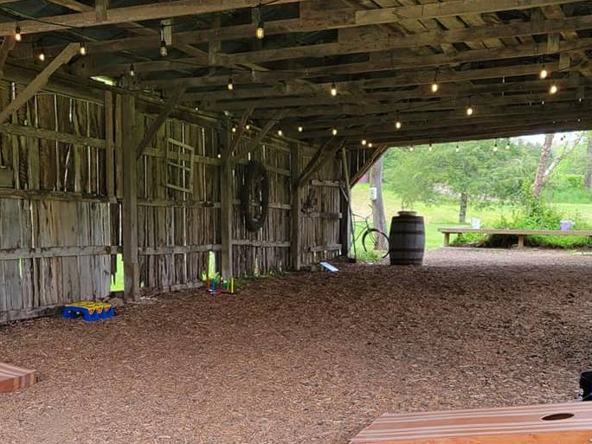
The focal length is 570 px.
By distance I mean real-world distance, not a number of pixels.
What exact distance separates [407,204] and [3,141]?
20498mm

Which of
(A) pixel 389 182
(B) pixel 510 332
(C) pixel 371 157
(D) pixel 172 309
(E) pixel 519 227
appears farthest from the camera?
(A) pixel 389 182

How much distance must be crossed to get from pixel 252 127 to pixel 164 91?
2511 mm

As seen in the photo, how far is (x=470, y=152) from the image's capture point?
73.7 feet

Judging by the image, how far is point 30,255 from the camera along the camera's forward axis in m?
5.90

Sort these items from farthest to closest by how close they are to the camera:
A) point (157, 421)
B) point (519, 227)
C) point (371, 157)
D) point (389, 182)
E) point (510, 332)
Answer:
point (389, 182) > point (519, 227) > point (371, 157) > point (510, 332) > point (157, 421)

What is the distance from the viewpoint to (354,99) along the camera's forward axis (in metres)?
8.40

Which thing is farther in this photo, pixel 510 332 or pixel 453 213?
pixel 453 213

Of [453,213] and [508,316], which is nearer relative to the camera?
[508,316]

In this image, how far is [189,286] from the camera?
8.62 meters

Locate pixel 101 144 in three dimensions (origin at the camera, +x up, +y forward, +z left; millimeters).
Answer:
(949, 6896, 2369)

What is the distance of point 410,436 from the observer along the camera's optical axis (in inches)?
105

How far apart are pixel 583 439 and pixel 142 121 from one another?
6.54 metres

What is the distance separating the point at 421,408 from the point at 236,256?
6625 mm

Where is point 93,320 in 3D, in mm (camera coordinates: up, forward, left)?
(-1071, 6099, 2205)

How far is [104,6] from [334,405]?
3510 mm

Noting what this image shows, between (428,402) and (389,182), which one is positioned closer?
(428,402)

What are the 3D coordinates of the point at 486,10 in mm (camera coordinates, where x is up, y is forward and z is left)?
(1653, 4641, -1489)

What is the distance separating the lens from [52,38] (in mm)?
5852

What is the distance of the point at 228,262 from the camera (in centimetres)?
935

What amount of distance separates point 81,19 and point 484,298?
6.01m

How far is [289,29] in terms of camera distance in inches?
203

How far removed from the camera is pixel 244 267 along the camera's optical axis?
10127mm
